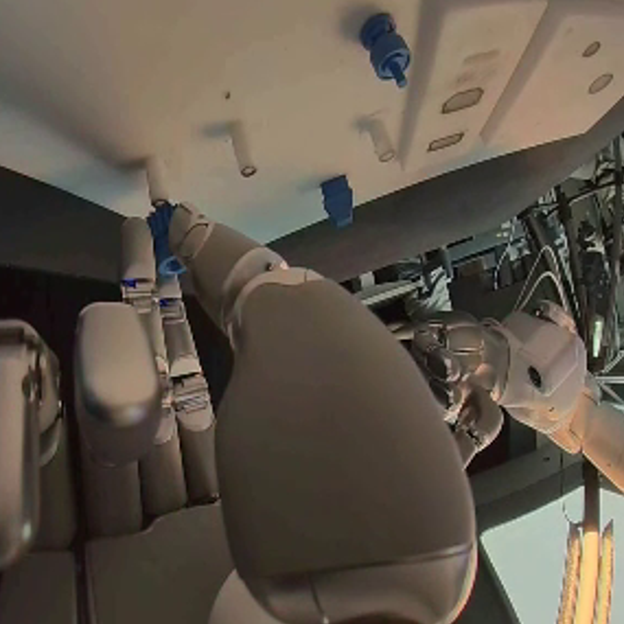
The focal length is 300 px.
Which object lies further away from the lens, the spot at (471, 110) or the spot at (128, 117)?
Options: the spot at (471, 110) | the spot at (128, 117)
the spot at (471, 110)
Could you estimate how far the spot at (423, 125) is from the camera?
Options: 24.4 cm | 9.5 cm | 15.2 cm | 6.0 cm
15.2 cm
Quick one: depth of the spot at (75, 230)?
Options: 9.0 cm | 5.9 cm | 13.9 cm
13.9 cm
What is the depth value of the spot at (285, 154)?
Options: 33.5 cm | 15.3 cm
15.3 cm
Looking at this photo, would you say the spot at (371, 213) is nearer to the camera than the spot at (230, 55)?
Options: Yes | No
No
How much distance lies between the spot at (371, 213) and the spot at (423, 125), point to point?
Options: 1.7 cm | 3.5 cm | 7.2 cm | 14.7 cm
14.7 cm
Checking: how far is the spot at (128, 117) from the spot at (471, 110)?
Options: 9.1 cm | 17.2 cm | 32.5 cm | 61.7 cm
17.2 cm
